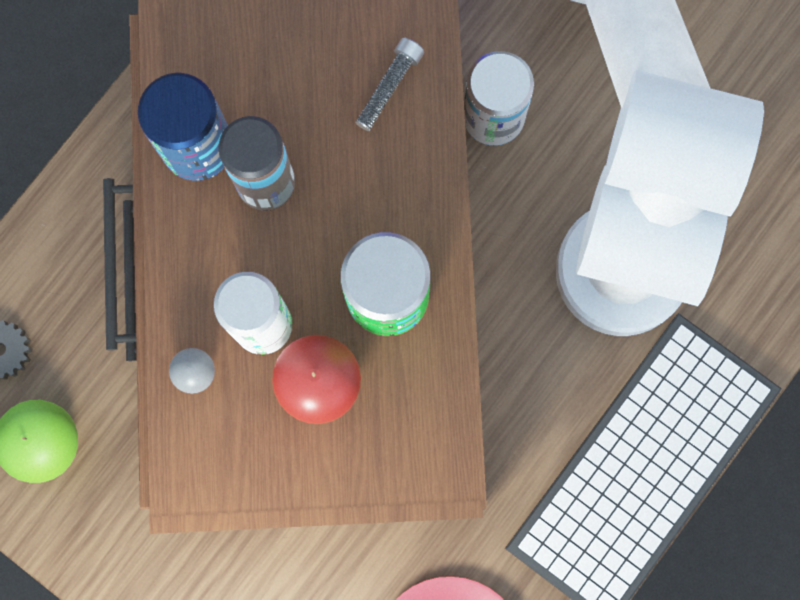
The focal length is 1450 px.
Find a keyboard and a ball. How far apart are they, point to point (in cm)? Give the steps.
Keyboard: pixel (644, 466), depth ≈ 146.8 cm
Ball: pixel (191, 370), depth ≈ 125.8 cm
Offset in the image plane ≈ 44.2 cm
Depth offset = 146.8 − 125.8 = 21.0 cm
Total distance = √(offset in the image plane² + depth offset²) = √(44.2² + 21.0²) = 48.9 cm
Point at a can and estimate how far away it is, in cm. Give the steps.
Pixel: (257, 162)
Edges: (228, 173), (286, 153)
Apparent span = √((286 − 228)² + (173 − 153)²) = 61 px
True span ≈ 5.0 cm
Depth = focal length × true span ÷ apparent span = 1450 × 5.0 ÷ 61 = 118.9 cm
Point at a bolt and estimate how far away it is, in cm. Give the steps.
Pixel: (390, 81)
Edges: (359, 126), (415, 42)
Apparent span = √((415 − 359)² + (126 − 42)²) = 101 px
True span ≈ 9.2 cm
Depth = focal length × true span ÷ apparent span = 1450 × 9.2 ÷ 101 = 132.1 cm
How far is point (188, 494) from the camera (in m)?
1.281
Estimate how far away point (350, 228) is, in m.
1.316
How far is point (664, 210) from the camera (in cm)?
126.3
